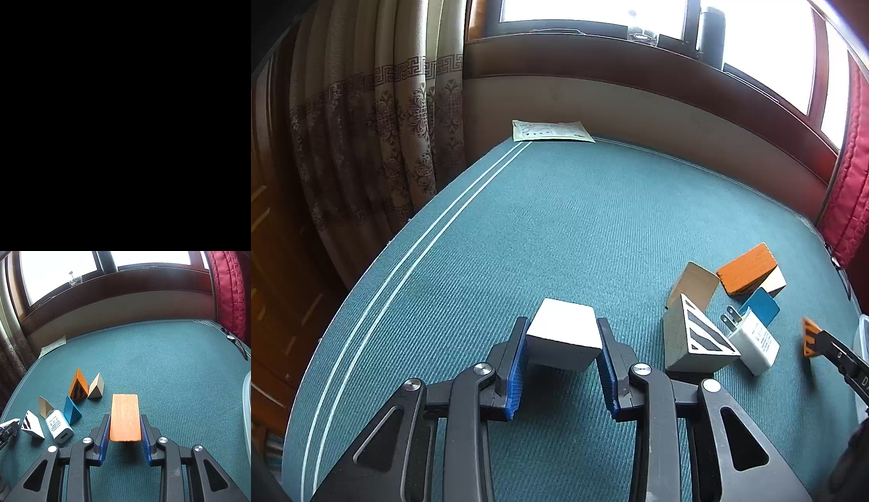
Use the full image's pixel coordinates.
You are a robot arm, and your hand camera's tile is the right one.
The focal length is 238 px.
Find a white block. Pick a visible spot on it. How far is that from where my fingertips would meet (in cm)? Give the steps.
Where the fingertips would meet: pixel (559, 323), depth ≈ 13.1 cm
White block: pixel (560, 328), depth ≈ 9.9 cm
Forward = object depth − fingertip depth = 9.9 − 13.1 = -3.2 cm
Right of the fingertips ≈ 0.0 cm
Down from the fingertips ≈ -0.6 cm
Straight-line distance = √(forward² + right² + down²) = √((-3.2)² + 0.0² + (-0.6)²) = 3.3 cm
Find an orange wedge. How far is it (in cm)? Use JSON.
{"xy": [747, 268], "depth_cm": 16.7}
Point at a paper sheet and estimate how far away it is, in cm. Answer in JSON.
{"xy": [553, 131], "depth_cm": 39.5}
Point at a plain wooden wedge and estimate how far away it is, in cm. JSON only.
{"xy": [695, 284], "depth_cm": 15.3}
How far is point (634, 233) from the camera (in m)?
0.22
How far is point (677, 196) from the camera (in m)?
0.29
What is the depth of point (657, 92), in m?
0.39
